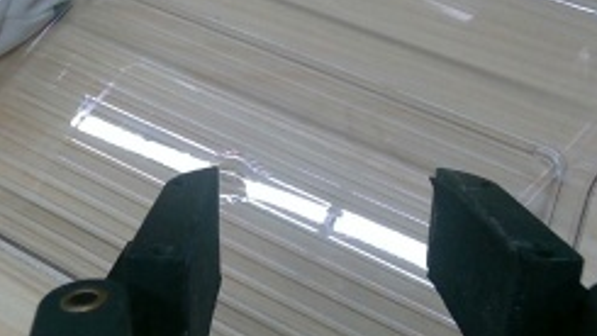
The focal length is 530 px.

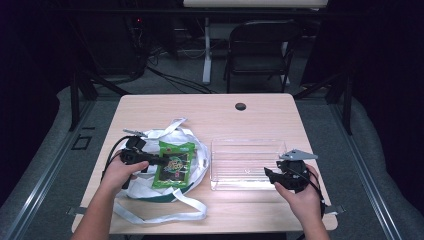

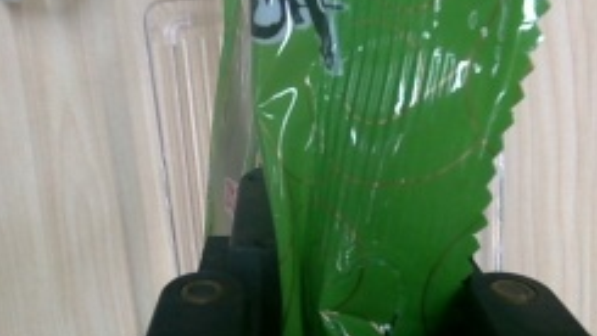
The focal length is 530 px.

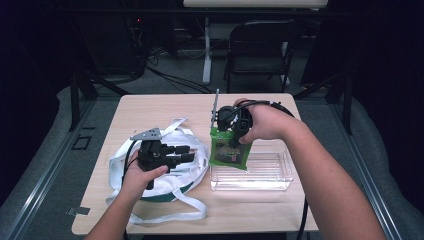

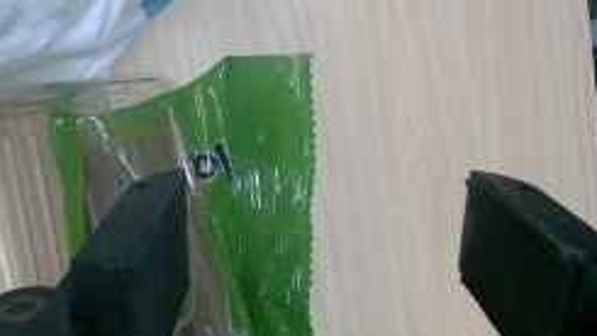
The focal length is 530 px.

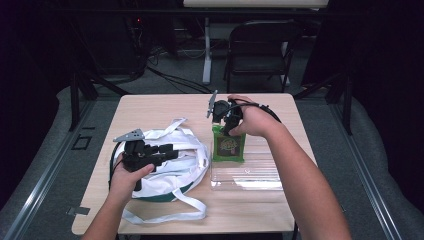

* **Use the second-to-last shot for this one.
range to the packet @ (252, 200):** 133 millimetres
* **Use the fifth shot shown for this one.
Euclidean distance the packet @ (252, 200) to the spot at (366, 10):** 203 millimetres
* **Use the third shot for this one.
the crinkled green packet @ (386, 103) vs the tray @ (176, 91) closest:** the crinkled green packet
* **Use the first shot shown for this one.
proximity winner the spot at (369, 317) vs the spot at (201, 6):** the spot at (369, 317)
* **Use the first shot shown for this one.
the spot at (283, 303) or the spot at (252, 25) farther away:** the spot at (252, 25)
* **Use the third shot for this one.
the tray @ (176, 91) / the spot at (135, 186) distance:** 60 millimetres
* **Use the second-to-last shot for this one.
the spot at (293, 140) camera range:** 134 millimetres
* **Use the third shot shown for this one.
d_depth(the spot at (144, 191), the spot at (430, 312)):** 233 millimetres
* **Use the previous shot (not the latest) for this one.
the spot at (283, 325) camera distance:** 133 millimetres
